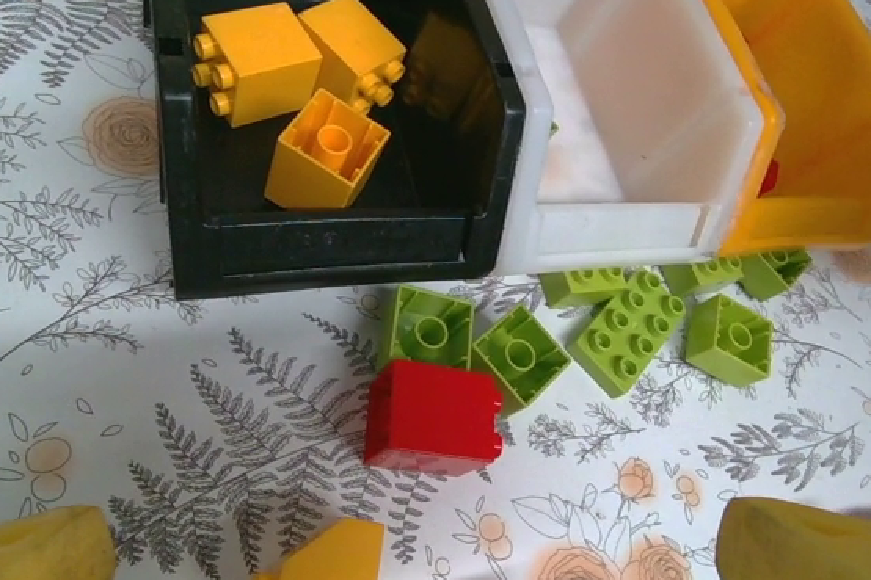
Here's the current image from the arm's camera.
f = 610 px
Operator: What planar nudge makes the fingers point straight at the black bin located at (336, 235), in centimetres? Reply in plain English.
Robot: Adjust 2.5 centimetres left and 0.1 centimetres up.
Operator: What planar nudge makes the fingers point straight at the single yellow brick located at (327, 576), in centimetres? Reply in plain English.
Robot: Adjust 2.4 centimetres left and 7.6 centimetres down.
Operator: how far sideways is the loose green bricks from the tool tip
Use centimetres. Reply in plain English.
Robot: It comes to 8.1 centimetres right.
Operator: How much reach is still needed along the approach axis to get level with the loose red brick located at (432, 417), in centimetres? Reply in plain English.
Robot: 10.0 centimetres from the fingertips.
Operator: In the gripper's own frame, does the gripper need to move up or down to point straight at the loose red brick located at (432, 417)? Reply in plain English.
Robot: The gripper should go down.
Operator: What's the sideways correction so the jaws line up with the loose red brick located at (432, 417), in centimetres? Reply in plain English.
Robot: About 0.8 centimetres right, I think.
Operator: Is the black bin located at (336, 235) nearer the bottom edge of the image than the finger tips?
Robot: No.
